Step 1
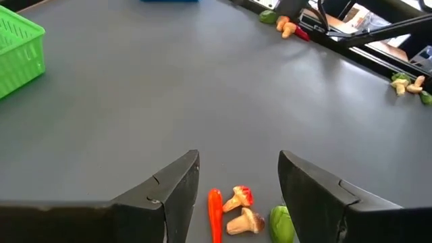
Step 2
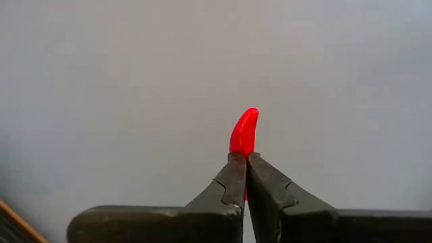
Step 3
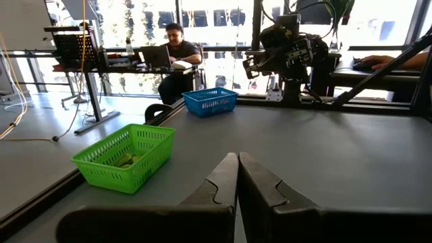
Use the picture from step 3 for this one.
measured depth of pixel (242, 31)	305.0 cm
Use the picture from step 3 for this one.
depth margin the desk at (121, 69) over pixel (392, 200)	193.9 cm
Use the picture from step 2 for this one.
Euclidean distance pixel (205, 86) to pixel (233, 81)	2.8 cm
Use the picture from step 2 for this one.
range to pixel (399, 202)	25.5 cm
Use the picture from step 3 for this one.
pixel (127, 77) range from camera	377.9 cm
